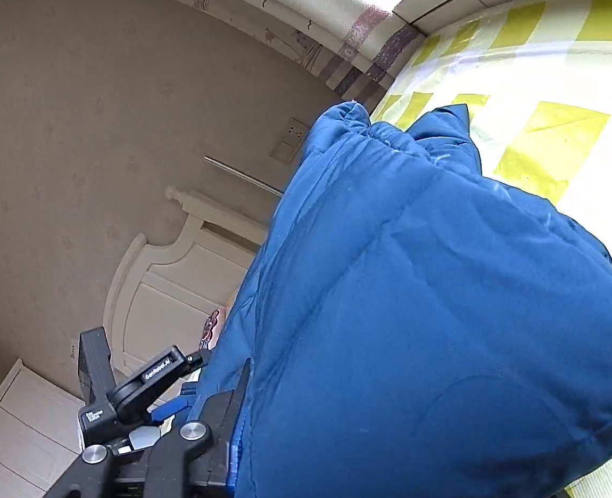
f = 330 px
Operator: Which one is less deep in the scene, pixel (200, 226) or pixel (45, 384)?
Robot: pixel (200, 226)
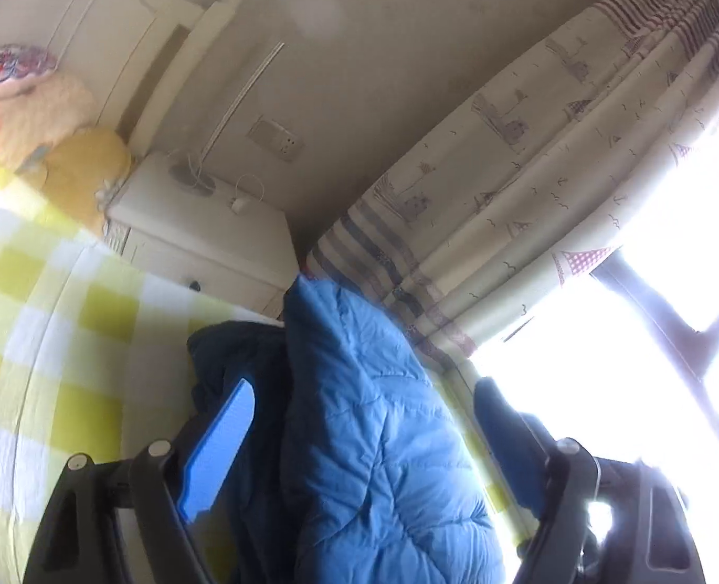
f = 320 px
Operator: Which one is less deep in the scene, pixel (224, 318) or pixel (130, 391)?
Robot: pixel (130, 391)
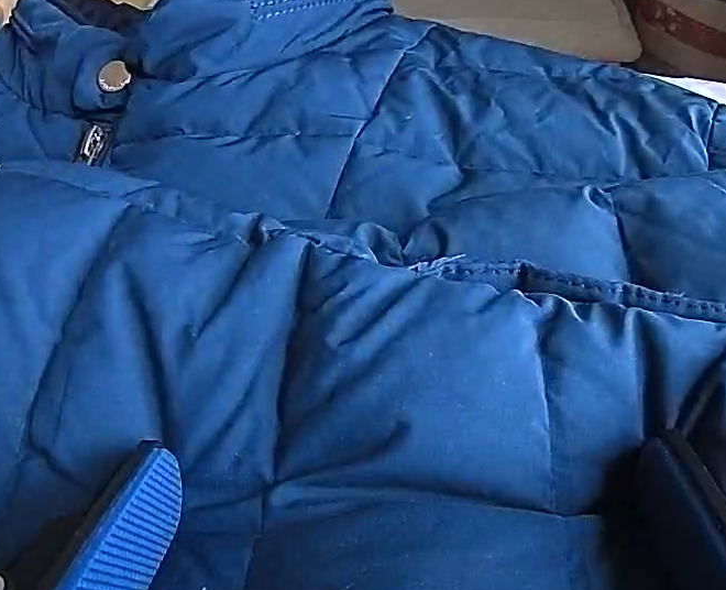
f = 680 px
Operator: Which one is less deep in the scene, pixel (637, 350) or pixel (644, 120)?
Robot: pixel (637, 350)
